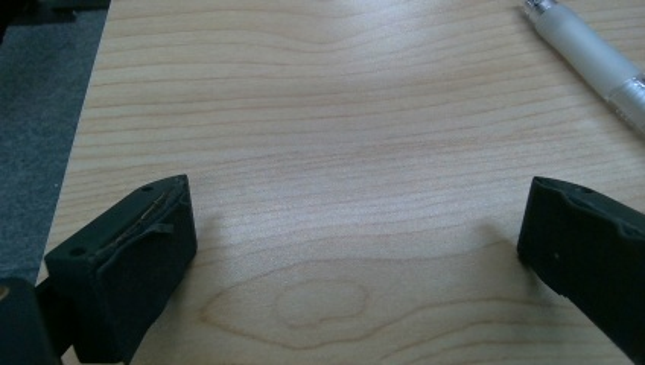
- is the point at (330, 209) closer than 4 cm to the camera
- no
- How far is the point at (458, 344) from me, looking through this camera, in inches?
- 3.3 in
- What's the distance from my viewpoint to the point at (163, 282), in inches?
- 2.8 in
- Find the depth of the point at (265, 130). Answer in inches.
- 4.4 in
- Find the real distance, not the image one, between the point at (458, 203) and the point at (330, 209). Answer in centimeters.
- 3.9 cm
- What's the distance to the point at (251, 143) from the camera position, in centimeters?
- 11.0 cm
